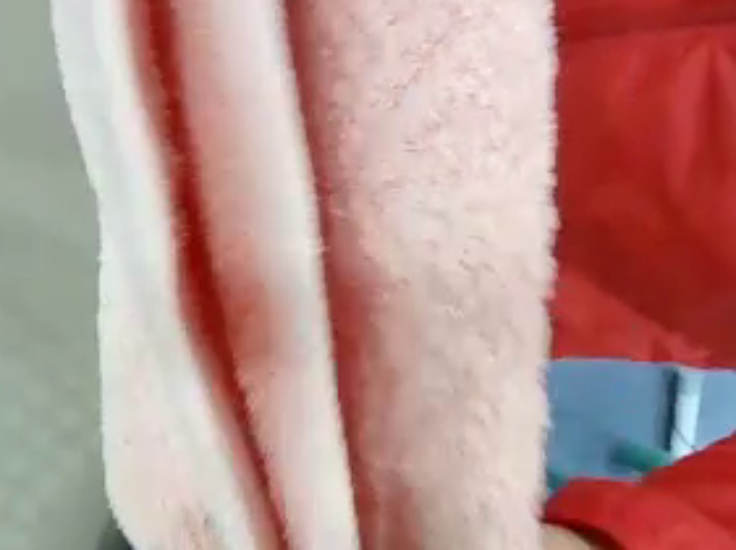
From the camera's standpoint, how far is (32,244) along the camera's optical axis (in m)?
0.510

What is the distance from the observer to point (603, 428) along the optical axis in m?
1.943

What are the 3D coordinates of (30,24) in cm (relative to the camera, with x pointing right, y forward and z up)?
(-18.3, 49.3, 14.3)

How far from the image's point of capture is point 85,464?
1.766 ft

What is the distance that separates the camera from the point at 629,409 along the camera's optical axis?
6.477ft

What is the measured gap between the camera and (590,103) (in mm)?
477

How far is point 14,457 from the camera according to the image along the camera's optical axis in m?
0.519

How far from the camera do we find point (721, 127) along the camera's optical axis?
16.24 inches

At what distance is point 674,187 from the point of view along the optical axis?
1.462ft

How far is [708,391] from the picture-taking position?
2.066m
